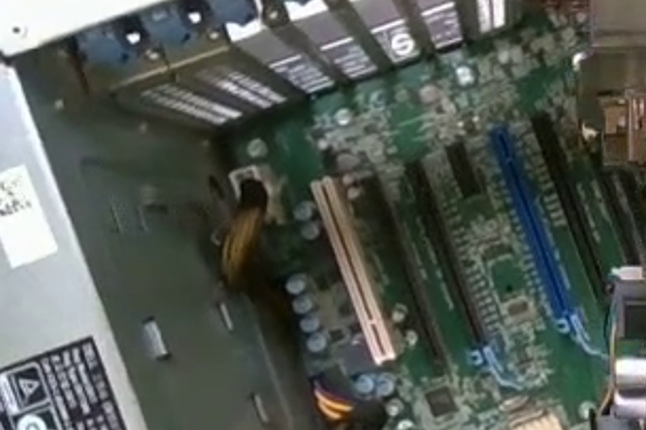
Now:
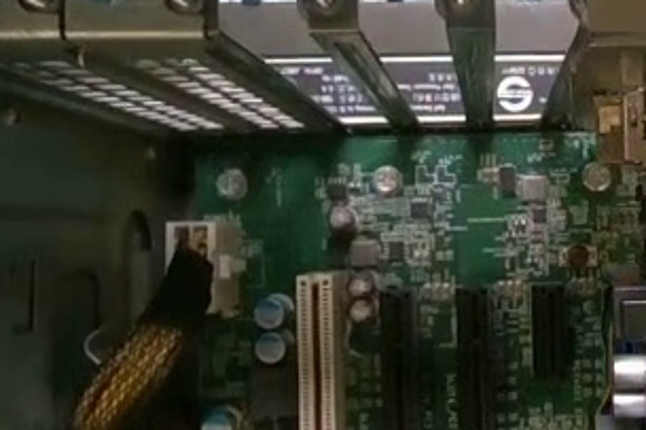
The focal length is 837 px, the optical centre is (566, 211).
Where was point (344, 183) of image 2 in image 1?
[320, 127]
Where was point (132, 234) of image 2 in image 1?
[212, 189]
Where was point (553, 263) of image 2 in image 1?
[456, 134]
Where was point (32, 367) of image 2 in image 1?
[193, 248]
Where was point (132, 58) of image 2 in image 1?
[199, 71]
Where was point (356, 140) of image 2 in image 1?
[320, 100]
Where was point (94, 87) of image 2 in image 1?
[177, 99]
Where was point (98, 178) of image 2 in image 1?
[187, 157]
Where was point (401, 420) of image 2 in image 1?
[398, 251]
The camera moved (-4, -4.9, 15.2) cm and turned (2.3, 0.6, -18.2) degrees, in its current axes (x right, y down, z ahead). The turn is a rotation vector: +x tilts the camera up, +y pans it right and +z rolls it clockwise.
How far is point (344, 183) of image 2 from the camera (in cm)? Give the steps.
Match in image 1: (320, 127)
Lens distortion: small
Corrected for the turn = (320, 127) rotated by (-2.3, -0.6, 18.2) degrees = (345, 86)
Shift in y = 86 − 183 = -97 px
Pixels from centre = 86 − 211 = -125 px
Depth = (focal length × move down − pixels from centre × move ahead) ÷ shift = (837 × (-4.9) − (-125) × 15.2) ÷ (-97) = (-4101.3 − (-1900)) ÷ (-97) = -2201.3 ÷ (-97) = 22.7 cm
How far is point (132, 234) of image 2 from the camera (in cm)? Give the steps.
Match in image 1: (212, 189)
Lens distortion: small
Corrected for the turn = (212, 189) rotated by (-2.3, -0.6, 18.2) degrees = (222, 111)
Shift in y = 111 − 234 = -123 px
Pixels from centre = 111 − 211 = -100 px
Depth = (focal length × move down − pixels from centre × move ahead) ÷ shift = (837 × (-4.9) − (-100) × 15.2) ÷ (-123) = (-4101.3 − (-1520)) ÷ (-123) = -2581.3 ÷ (-123) = 21.0 cm
